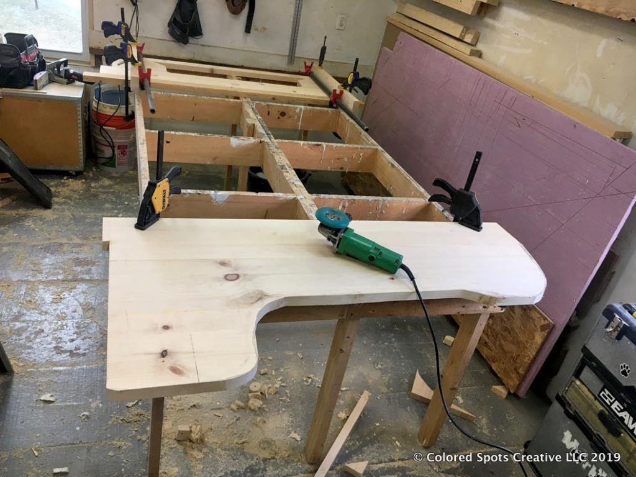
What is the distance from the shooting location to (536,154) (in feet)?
7.17

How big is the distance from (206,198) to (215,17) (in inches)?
97.6

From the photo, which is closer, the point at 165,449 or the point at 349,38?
the point at 165,449

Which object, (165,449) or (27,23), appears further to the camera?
(27,23)

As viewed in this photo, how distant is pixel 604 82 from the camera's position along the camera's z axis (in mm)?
2018

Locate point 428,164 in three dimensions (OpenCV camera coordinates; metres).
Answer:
(0.70, -0.47, 2.94)

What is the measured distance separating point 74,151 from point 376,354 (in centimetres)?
249

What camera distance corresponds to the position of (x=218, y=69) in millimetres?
3203

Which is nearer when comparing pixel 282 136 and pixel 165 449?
pixel 165 449

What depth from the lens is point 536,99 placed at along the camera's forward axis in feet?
7.47

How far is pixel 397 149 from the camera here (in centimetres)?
323

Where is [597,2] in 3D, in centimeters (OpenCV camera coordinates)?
(116, -98, 195)

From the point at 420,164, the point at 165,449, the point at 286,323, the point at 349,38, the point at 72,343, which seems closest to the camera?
the point at 165,449

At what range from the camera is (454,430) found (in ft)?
6.73

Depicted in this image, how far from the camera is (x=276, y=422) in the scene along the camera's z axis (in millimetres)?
1918

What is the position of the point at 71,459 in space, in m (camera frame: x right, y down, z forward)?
(-0.86, 0.77, 1.64)

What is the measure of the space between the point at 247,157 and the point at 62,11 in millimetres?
2412

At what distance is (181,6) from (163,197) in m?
2.62

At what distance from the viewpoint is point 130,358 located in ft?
3.08

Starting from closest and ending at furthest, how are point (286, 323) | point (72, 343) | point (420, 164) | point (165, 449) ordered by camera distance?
point (165, 449)
point (72, 343)
point (286, 323)
point (420, 164)

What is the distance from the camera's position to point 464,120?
8.66ft

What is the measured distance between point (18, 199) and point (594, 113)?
3269 mm

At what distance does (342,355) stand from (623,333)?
35.4 inches
